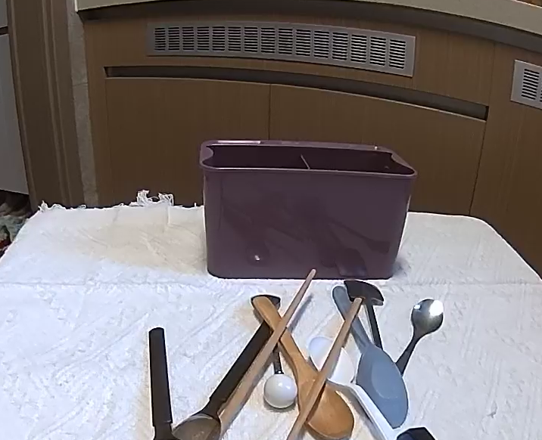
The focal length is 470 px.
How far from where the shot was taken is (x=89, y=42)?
107.9cm

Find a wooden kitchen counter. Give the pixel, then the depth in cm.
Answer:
[349, 85], 89.7 cm

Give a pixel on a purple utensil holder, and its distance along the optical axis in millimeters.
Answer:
(307,209), 398 millimeters

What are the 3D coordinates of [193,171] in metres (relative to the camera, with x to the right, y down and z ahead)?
(-0.184, -0.117, 1.111)

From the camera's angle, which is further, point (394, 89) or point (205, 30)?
point (205, 30)

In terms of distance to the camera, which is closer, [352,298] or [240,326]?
[240,326]

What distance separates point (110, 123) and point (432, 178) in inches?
31.08

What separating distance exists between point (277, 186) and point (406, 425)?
0.211 m

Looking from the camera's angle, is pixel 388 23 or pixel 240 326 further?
pixel 388 23

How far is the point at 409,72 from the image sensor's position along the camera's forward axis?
2.762 feet

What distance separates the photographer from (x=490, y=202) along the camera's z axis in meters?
0.863

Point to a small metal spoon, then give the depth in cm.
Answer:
(421,323), 36.9 cm

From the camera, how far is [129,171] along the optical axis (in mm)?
1186

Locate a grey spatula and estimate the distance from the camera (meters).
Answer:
(379, 376), 0.292 meters

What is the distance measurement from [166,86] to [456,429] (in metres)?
0.971

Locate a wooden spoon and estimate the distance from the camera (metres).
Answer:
(331,419), 0.264 metres

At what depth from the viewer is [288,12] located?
88.3 centimetres

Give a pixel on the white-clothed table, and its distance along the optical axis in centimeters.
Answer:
(61, 357), 30.3 centimeters

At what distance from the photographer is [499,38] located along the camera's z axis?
0.748 meters

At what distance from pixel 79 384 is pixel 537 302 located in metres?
0.430

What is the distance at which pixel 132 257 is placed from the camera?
0.444 metres

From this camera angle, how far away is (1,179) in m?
1.656

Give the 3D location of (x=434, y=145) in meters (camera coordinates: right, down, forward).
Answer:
(0.321, -0.152, 0.873)
